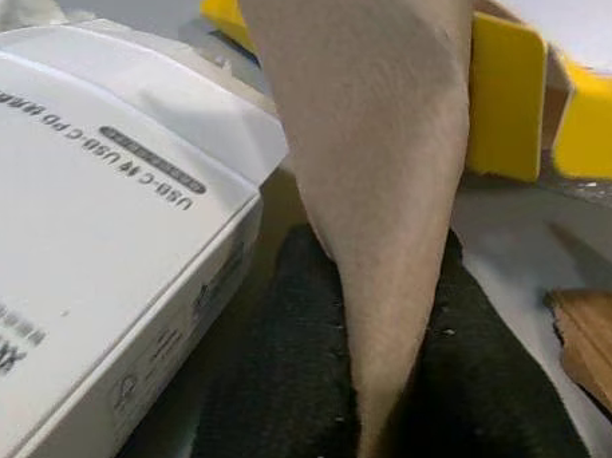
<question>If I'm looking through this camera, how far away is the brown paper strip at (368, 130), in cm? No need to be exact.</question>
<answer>8 centimeters</answer>
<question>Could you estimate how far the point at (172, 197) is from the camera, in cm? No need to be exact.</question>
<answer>10 centimeters</answer>
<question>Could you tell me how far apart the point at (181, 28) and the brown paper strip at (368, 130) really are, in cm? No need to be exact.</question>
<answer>16 centimeters</answer>
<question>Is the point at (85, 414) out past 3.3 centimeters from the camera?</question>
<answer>yep</answer>
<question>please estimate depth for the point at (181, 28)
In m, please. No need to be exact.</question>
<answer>0.21 meters</answer>
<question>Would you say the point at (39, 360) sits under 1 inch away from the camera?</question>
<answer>nope</answer>
